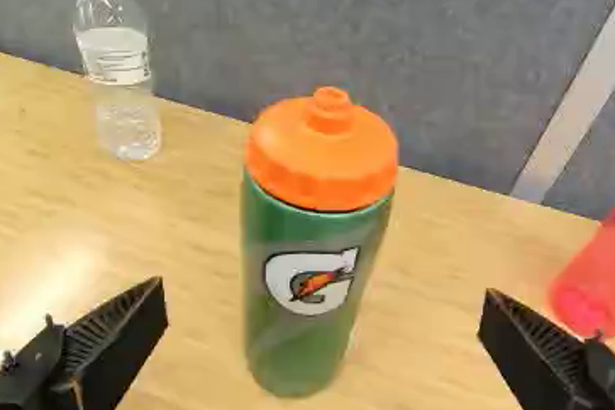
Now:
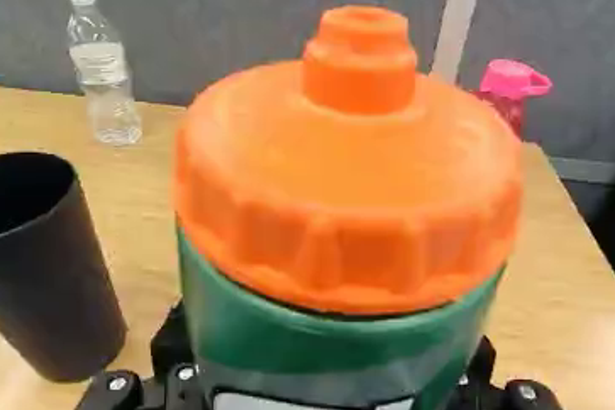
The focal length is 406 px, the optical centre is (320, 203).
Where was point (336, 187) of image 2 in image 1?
moved
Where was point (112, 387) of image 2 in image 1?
moved
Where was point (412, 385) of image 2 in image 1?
on the gripper
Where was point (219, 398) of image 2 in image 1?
on the gripper
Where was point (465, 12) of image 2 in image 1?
out of view
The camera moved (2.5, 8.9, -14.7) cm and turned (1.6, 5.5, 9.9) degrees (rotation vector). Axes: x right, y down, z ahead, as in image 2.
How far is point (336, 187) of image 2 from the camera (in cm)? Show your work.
Match in image 1: it moved, so can't triangulate
Depth ≈ 5.8 cm
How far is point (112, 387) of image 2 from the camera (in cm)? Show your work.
Match in image 1: it moved, so can't triangulate
Depth ≈ 12.0 cm
